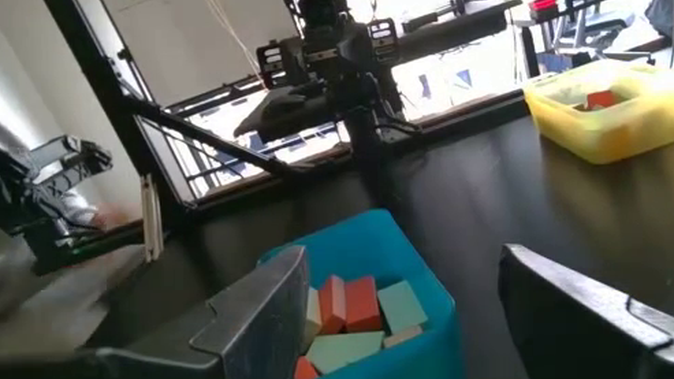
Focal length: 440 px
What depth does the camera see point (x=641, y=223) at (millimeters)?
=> About 369 mm from the camera.
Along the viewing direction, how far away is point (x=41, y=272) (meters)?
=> I'd estimate 0.830 m.
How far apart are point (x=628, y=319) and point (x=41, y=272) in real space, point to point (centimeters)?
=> Straight line: 96.4 cm.
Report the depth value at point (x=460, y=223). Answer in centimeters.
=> Point (x=460, y=223) sits about 47.6 cm away.
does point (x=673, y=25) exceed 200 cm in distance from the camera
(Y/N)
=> Y
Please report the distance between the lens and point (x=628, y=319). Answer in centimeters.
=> Around 6.4 cm.
